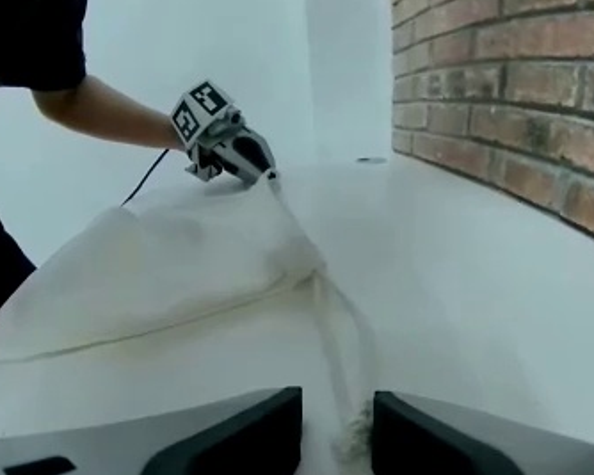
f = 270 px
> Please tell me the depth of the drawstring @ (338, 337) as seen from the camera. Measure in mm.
About 136 mm.
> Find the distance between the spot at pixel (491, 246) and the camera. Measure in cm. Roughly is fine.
Its depth is about 21 cm.
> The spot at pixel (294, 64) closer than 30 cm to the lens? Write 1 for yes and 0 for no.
0
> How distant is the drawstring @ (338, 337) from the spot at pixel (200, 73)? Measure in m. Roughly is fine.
Roughly 0.76 m in a straight line.
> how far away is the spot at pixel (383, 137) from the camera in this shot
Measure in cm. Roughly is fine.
Close to 67 cm.
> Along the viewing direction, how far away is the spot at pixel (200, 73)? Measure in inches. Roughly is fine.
I'd say 26 in.
